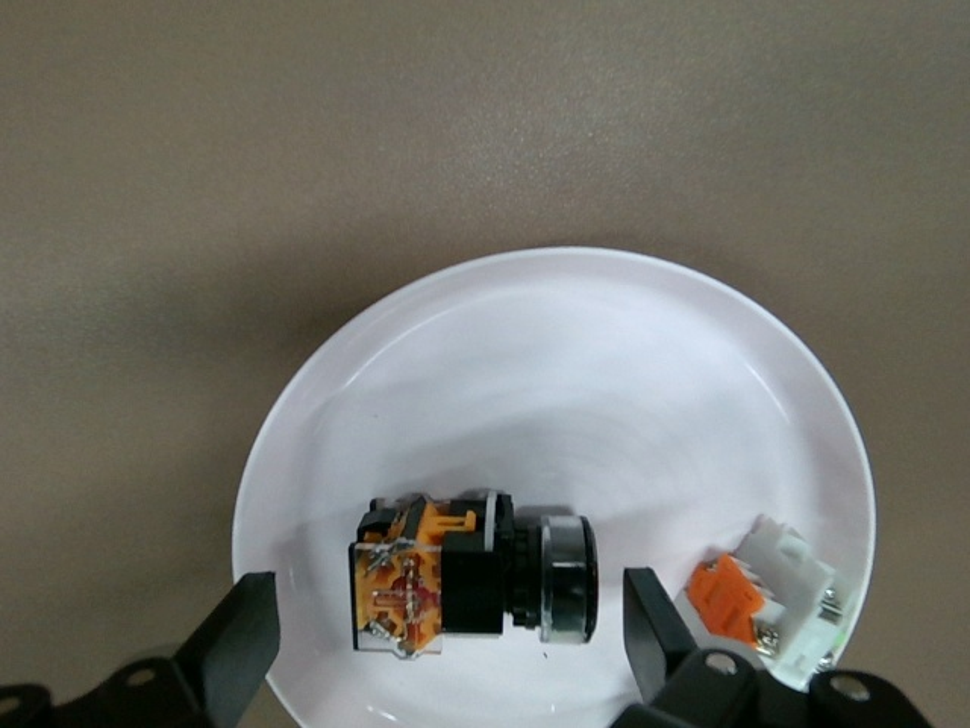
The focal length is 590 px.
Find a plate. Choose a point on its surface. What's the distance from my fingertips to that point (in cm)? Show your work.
Where the fingertips would meet: at (449, 580), depth ~ 16.4 cm
Plate: at (611, 385), depth ~ 17.2 cm
Ahead = object depth - fingertip depth = 17.2 - 16.4 = 0.8 cm
Right of the fingertips ~ 4.7 cm
Down from the fingertips ~ -5.4 cm
Distance = sqrt(ahead**2 + right**2 + down**2) = sqrt(0.8**2 + 4.7**2 + (-5.4)**2) = 7.2 cm
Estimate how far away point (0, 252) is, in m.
0.16
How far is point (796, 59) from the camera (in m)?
0.16
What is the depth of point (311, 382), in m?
0.16
